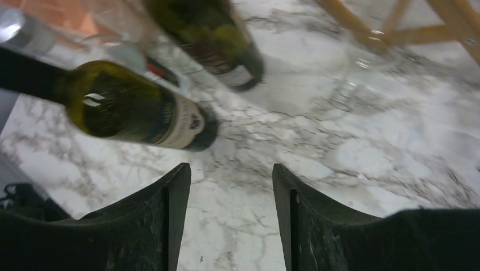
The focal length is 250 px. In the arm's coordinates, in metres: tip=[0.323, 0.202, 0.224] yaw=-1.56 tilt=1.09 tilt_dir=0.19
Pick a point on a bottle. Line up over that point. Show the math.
Bottle: at (124, 108)
Spot straight below the gripper: (287, 176)
Error right in the image ≈ -0.111 m
Error up in the image ≈ 0.056 m
Image right, in the arm's axes = (cos(yaw), sin(yaw)) = (cos(-1.56), sin(-1.56)) = (0.011, -1.000)
Image up, in the arm's axes = (-sin(yaw), cos(yaw)) = (1.000, 0.011)
Move = error right · image right + error up · image up = -0.111 · (0.011, -1.000) + 0.056 · (1.000, 0.011) = (0.055, 0.112) m
New position = tip + move = (0.323, 0.202) + (0.055, 0.112) = (0.378, 0.314) m
Length of the move = √(0.055² + 0.112²) = 0.125 m
Lined up to begin with (within 0.02 m)? 0.125 ≥ 0.02, so no
